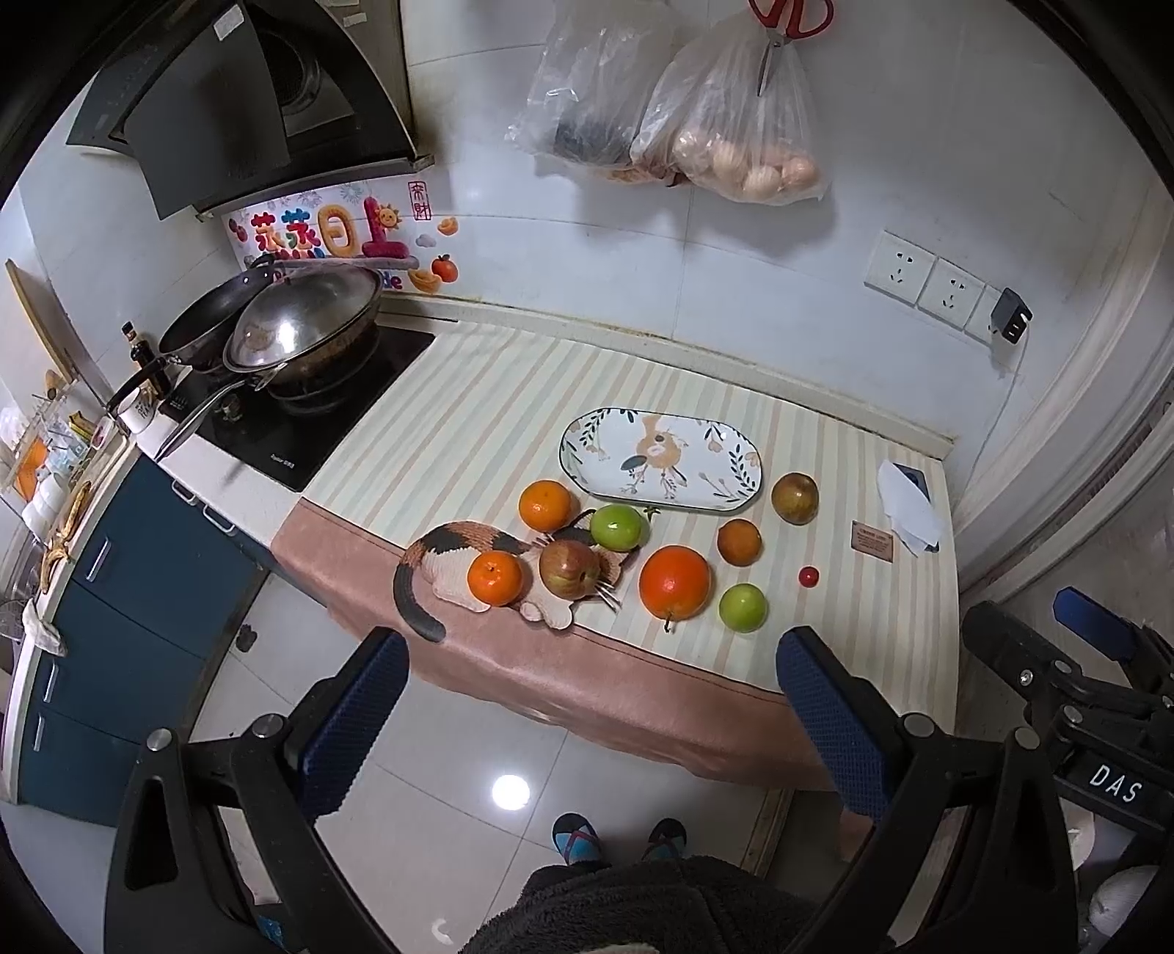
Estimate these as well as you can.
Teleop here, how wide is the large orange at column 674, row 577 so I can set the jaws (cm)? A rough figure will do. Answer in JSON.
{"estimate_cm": 8}
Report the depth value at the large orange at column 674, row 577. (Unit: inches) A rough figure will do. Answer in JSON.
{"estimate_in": 18}
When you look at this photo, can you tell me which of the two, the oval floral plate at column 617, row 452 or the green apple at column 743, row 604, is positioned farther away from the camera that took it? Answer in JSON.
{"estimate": "oval floral plate"}
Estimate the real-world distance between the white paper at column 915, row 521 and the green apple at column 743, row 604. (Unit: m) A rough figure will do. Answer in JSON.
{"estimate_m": 0.33}
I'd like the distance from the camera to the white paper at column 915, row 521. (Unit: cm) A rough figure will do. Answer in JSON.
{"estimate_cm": 53}
